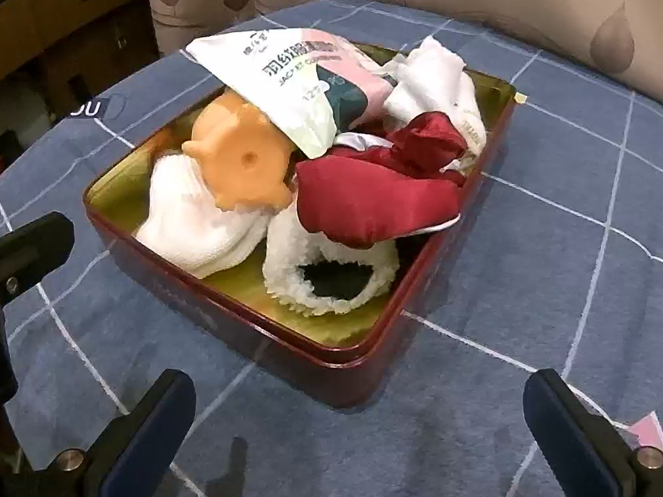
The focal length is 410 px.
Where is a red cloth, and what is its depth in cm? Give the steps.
Pixel: (374, 195)
Edges: (299, 219), (449, 162)
Span in the image = sqrt((449 - 299)**2 + (219 - 162)**2) = 160 px
Real span ~ 6.3 cm
Distance = focal length * real span / span in the image = 410 * 6.3 / 160 = 16.1 cm
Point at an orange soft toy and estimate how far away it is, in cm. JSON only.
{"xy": [243, 153], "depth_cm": 16.8}
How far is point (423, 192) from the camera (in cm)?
15.3
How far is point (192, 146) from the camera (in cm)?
16.2
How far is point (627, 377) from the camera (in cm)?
16.3
